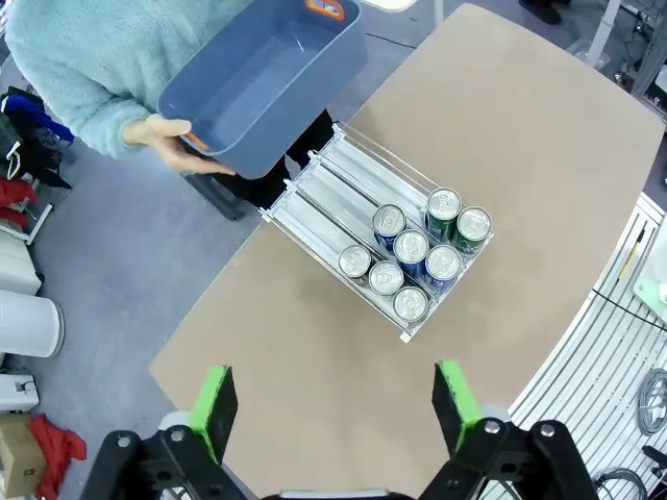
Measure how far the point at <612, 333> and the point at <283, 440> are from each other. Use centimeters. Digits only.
73.7
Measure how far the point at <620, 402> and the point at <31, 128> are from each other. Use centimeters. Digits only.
310.5
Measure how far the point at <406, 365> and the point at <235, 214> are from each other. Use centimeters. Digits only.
132.8
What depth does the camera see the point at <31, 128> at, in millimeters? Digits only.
1785
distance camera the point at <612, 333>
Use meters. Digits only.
0.661
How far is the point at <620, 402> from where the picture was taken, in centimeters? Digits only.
61.8
